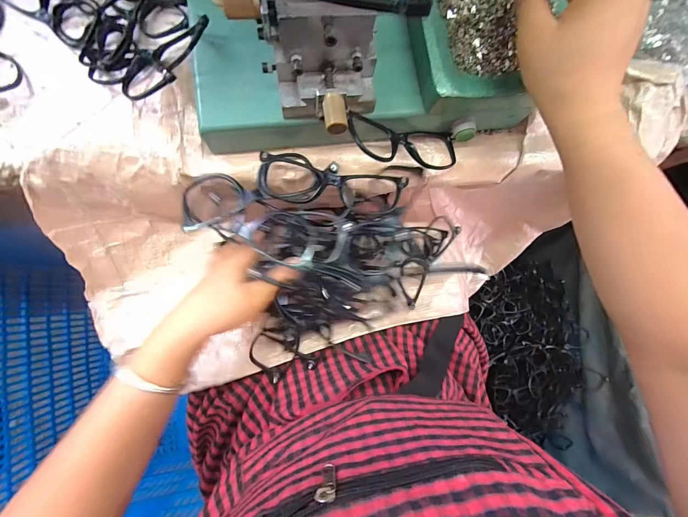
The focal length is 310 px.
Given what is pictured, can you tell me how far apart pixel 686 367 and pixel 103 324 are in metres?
0.584

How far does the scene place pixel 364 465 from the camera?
0.188 metres

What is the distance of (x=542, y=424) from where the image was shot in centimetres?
106.6

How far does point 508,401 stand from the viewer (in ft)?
2.726

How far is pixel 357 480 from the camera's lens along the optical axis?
175 millimetres

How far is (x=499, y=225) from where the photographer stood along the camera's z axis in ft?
1.938

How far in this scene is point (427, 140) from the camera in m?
0.343

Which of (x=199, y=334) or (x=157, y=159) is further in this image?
(x=157, y=159)

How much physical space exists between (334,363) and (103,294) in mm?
317

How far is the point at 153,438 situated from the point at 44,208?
266 mm

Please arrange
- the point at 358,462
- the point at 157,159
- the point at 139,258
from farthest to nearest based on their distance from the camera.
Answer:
the point at 139,258 → the point at 157,159 → the point at 358,462

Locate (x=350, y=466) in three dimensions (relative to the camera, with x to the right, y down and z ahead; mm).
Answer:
(4, 127, 189)

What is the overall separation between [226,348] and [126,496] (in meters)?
0.154

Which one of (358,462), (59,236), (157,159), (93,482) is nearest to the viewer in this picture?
(358,462)

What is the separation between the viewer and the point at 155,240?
41.0cm

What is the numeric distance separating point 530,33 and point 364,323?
30.3 cm

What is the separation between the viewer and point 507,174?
13.80 inches

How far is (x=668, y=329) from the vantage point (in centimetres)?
22.5

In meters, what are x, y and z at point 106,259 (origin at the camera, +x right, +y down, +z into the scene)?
(-0.303, 0.001, 0.392)

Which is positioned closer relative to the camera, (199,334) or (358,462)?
(358,462)

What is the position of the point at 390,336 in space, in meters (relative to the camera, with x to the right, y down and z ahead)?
(0.056, 0.095, 0.374)

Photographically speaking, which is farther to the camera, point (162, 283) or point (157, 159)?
point (162, 283)

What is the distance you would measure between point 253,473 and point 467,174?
35.3 cm
